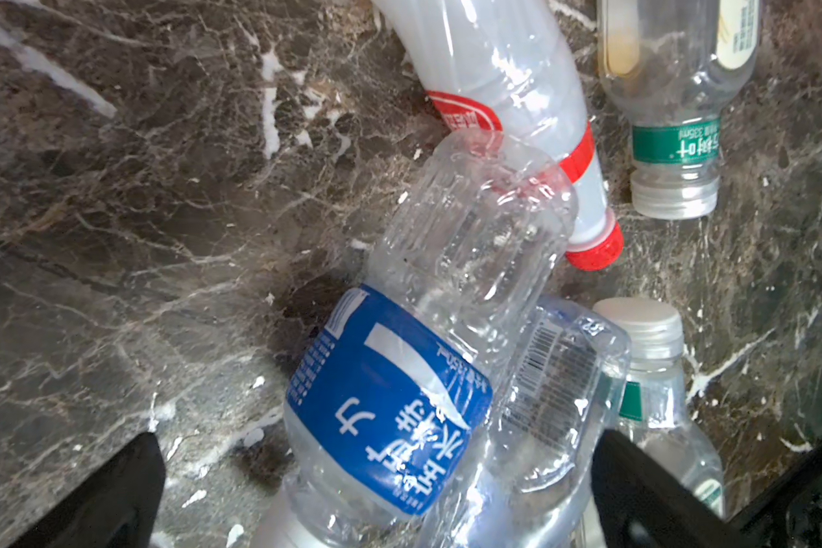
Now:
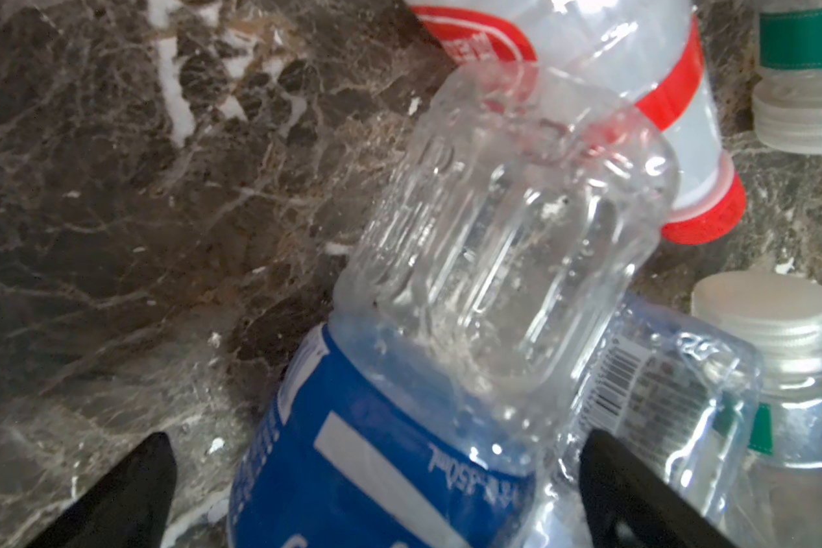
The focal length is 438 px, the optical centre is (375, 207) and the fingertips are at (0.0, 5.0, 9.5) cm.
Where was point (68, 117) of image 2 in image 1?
[201, 128]
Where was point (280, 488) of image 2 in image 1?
[338, 372]
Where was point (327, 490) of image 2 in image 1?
[374, 368]
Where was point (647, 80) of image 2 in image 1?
[562, 151]
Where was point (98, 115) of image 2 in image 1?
[221, 129]
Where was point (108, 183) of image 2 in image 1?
[218, 176]
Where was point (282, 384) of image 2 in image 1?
[328, 322]
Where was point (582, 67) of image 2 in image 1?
[528, 138]
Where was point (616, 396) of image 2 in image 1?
[541, 357]
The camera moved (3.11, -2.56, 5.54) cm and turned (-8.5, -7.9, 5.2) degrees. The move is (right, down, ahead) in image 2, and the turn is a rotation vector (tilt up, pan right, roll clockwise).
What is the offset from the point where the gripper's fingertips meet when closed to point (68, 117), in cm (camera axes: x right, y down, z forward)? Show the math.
In image 1: (201, 128)
Lens distortion: small
Without the rotation = (201, 128) rotated by (8.5, 7.9, -5.2) degrees = (254, 77)
Parallax in x = 254 − 68 = 186 px
Pixels from centre = 254 − 375 = -121 px
Depth = (focal length × move right − pixels from centre × move ahead) / parallax = (438 × 3.11 − (-121) × 5.54) / 186 = (1362.18 − (-670.34)) / 186 = 2032.52 / 186 = 10.9 cm
Right of the camera ≈ -7.7 cm
Down from the camera ≈ -2.1 cm
From the fingertips = (right, down, depth) − fingertips = (-7.7, -2.1, 10.9) − (0.0, 5.0, 9.5) = (-7.7, -7.1, 1.4) cm
Between the fingers? no
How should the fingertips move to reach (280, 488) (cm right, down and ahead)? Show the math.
In image 1: (338, 372)
Lens distortion: small
Without the rotation = (338, 372) rotated by (8.5, 7.9, -5.2) degrees = (410, 301)
Parallax in y = 301 − 488 = -187 px
Pixels from centre = 301 − 207 = 94 px
Depth = (focal length × move down − pixels from centre × move ahead) / parallax = (438 × (-2.56) − 94 × 5.54) / (-187) = (-1121.28 − 520.76) / (-187) = -1642.04 / (-187) = 8.8 cm
Right of the camera ≈ -1.9 cm
Down from the camera ≈ 5.3 cm
From the fingertips = (right, down, depth) − fingertips = (-1.9, 5.3, 8.8) − (0.0, 5.0, 9.5) = (-1.9, 0.3, -0.7) cm
Between the fingers? yes
